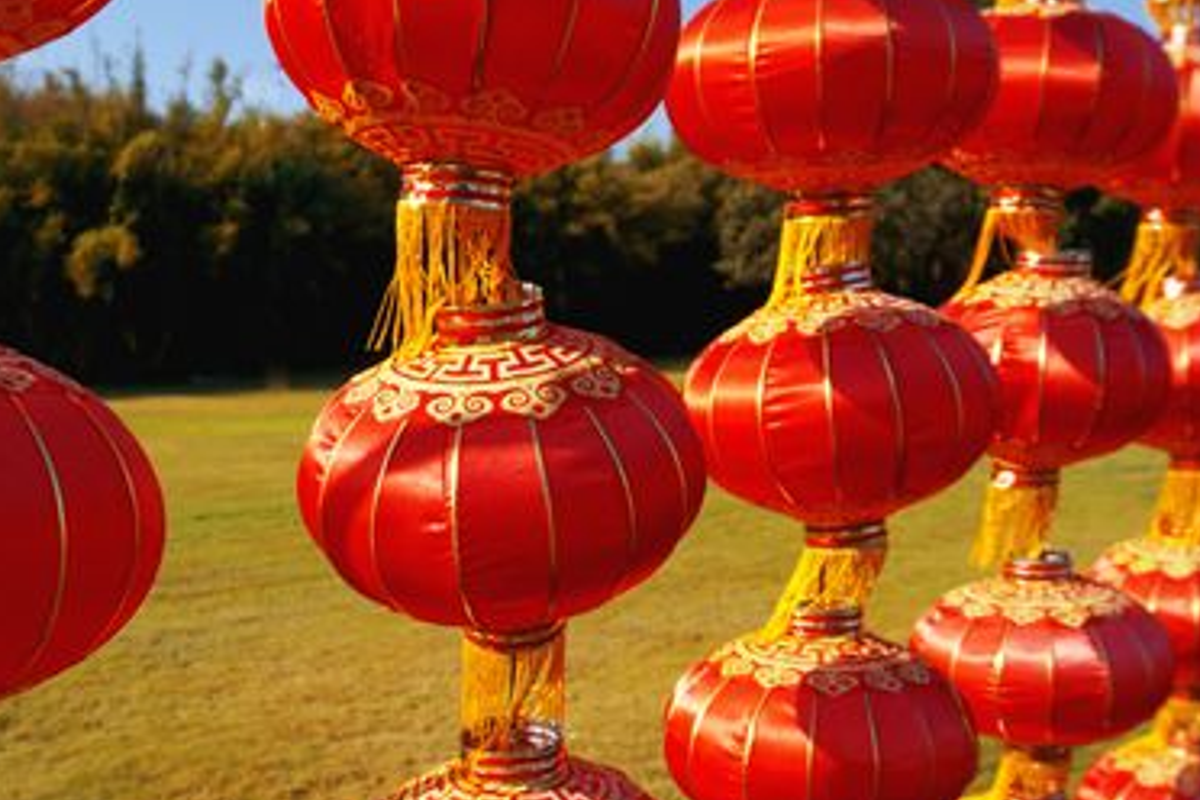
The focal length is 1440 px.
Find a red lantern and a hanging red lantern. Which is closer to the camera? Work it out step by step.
Red lantern: at (501, 475), depth ≈ 94.9 cm
Hanging red lantern: at (817, 737), depth ≈ 129.1 cm
Comparison: 94.9 < 129.1
Closer: red lantern
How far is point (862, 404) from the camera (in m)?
1.218
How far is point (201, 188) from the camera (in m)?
1.272
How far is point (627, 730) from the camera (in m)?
1.660
